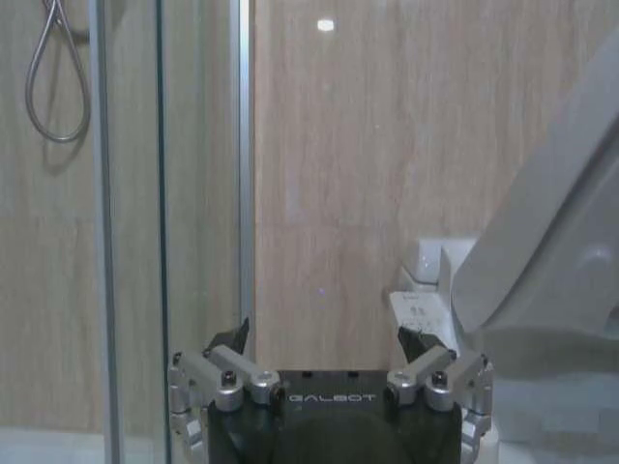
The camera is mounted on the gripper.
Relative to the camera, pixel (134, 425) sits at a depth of 38 cm.
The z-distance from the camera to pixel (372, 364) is 74 cm.
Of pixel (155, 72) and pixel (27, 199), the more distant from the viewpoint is pixel (27, 199).
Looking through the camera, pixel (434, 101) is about 73 cm away.
